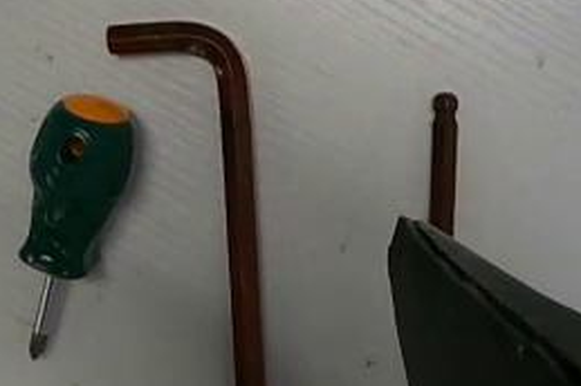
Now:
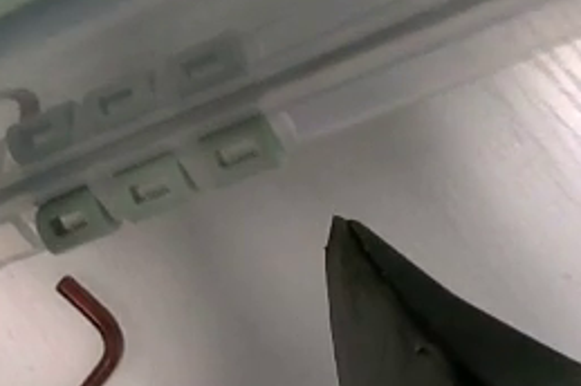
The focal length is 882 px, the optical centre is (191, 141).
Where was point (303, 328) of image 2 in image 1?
out of view
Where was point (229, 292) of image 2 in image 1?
out of view
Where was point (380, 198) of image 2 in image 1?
out of view
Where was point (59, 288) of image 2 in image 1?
out of view
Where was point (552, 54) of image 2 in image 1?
out of view
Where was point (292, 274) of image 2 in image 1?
out of view
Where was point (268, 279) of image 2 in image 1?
out of view
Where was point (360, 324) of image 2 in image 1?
on the gripper
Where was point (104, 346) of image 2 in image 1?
out of view
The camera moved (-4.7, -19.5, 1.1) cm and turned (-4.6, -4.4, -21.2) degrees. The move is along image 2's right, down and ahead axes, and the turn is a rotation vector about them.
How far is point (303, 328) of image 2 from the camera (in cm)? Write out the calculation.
In image 1: out of view, so can't triangulate
Depth ≈ 28.8 cm
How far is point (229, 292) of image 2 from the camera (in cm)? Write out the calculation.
In image 1: out of view, so can't triangulate
Depth ≈ 29.5 cm
